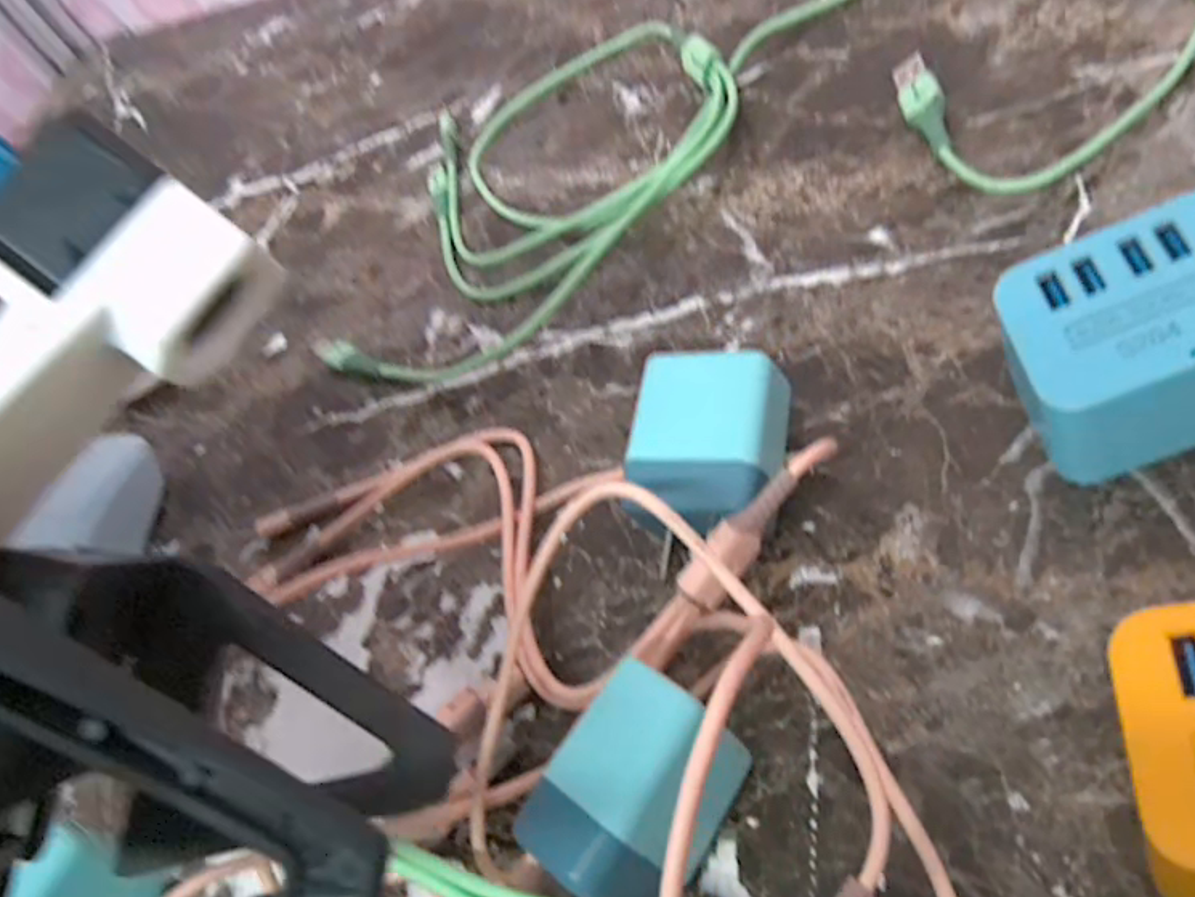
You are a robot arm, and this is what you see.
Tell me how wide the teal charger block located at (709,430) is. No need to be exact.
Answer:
4 centimeters
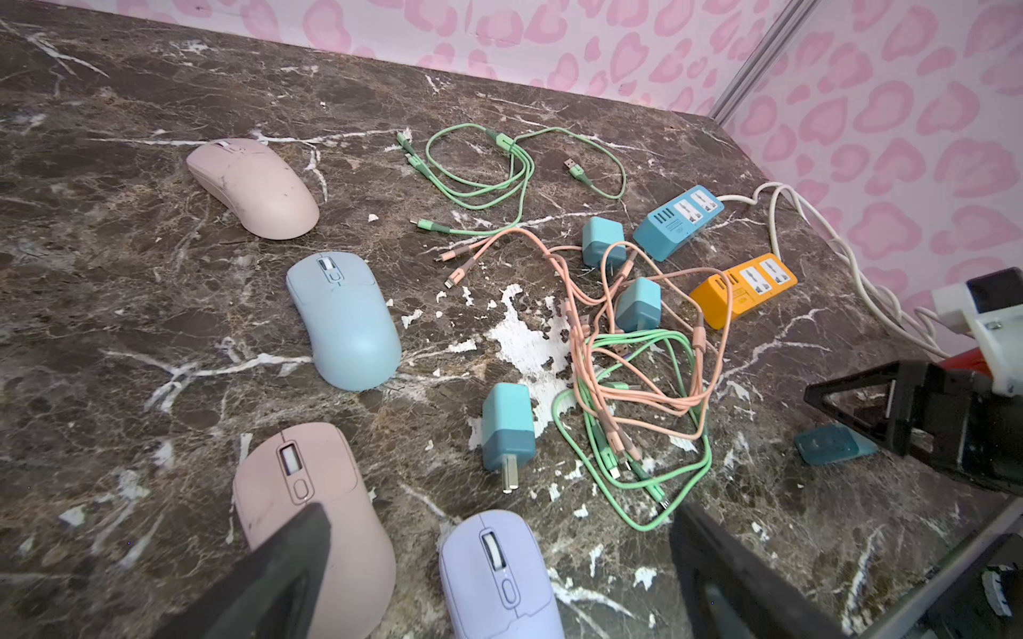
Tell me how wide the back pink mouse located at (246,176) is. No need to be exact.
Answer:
5 centimeters
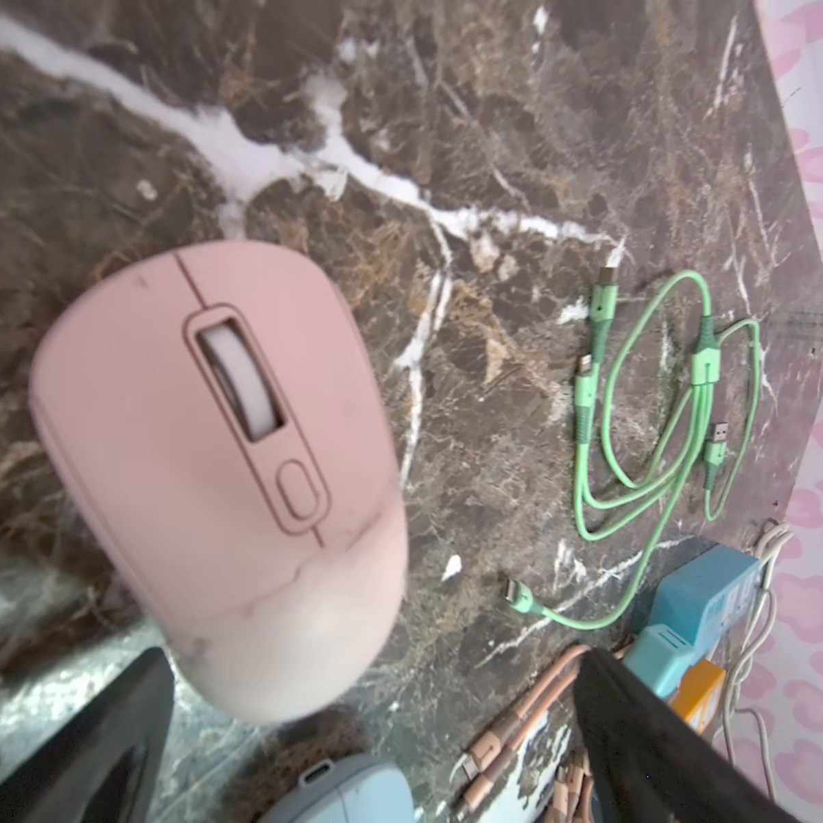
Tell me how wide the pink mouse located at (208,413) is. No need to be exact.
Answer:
5 centimeters
